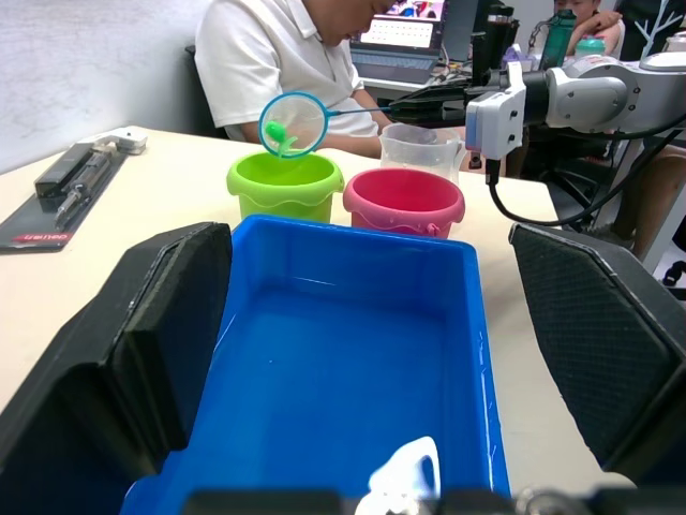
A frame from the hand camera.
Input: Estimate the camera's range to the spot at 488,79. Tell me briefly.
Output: Somewhere near 36.1 centimetres.
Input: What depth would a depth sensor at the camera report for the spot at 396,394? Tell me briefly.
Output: About 27.3 centimetres from the camera.
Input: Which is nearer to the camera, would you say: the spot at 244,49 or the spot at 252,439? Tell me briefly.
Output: Looks like the spot at 252,439.
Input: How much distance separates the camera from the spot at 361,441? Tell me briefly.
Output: 24.3 centimetres, roughly.
